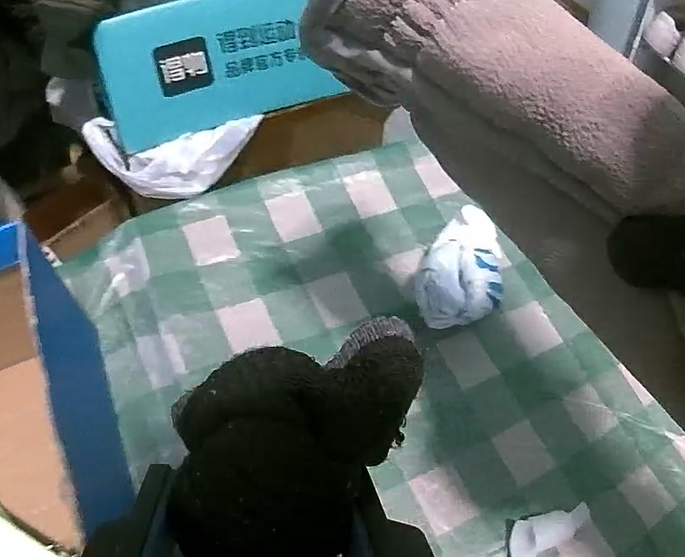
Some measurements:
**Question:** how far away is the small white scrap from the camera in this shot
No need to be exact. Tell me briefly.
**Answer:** 0.25 m, roughly.

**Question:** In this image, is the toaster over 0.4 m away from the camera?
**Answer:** This photo doesn't show any toaster.

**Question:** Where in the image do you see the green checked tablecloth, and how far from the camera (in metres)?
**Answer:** x=556, y=414, 0.30 m

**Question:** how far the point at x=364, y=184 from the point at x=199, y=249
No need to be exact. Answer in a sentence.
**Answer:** The distance is about 0.13 m.

